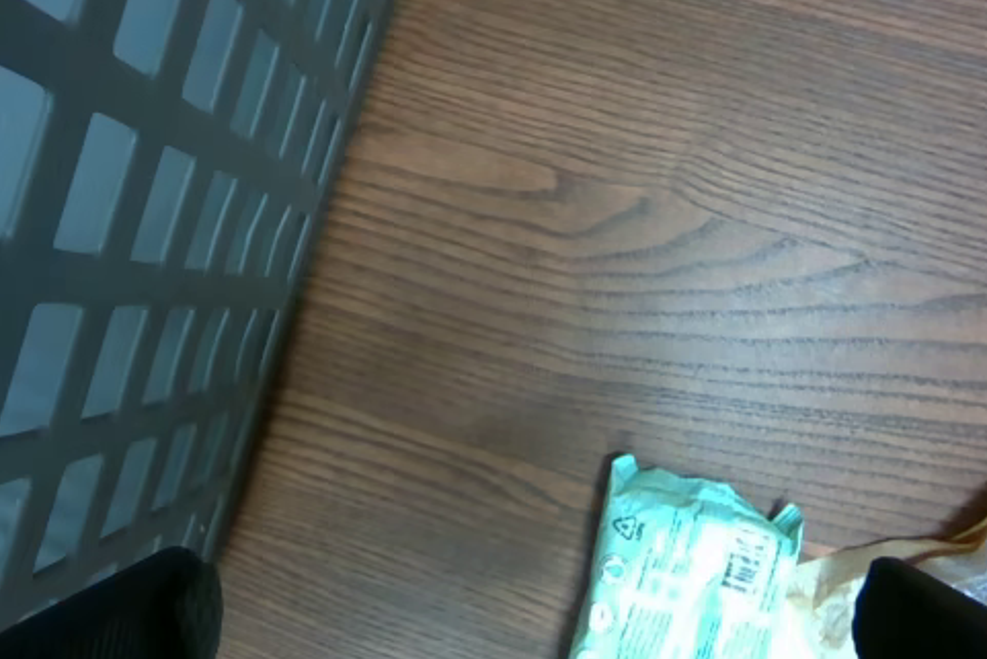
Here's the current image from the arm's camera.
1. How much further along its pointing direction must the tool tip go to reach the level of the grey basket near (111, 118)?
roughly 2.2 inches
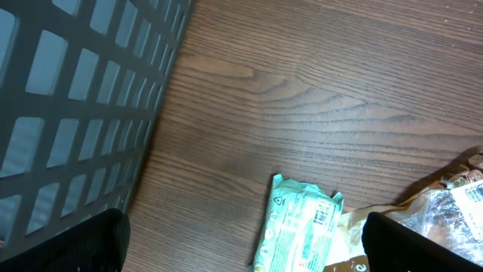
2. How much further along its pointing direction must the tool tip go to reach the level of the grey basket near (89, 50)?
roughly 2.4 inches
